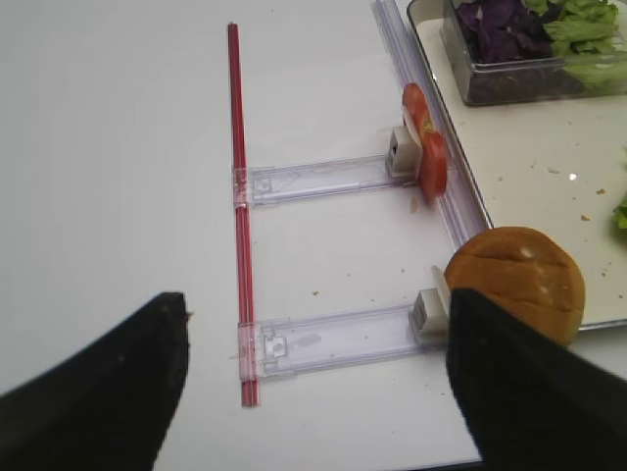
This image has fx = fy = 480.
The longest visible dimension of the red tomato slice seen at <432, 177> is 5.4 centimetres.
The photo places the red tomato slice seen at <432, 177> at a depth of 35.3 centimetres.
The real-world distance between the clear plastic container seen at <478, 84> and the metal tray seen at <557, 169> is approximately 9.8 centimetres.
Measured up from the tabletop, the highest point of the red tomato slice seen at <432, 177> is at 6.0 centimetres.
